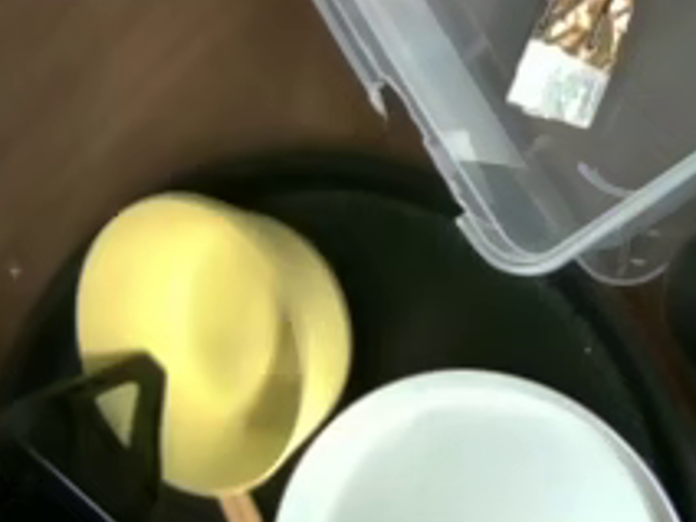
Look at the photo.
Relative to the camera, the surface at [182, 320] sits at a depth of 48 centimeters.
Between the surface at [80, 333] and the surface at [369, 57], the one closer to the camera is the surface at [369, 57].
The distance from the camera to the surface at [500, 1] is 43 centimeters.
Checking the surface at [195, 57] against the surface at [448, 241], the one with less depth is the surface at [448, 241].
The straight-line distance between the surface at [448, 241] and the surface at [195, 57] is 15 centimeters.
The distance of the surface at [369, 57] from the surface at [182, 320] is about 18 centimeters.
Looking through the camera, the surface at [162, 96] is about 52 centimeters away.
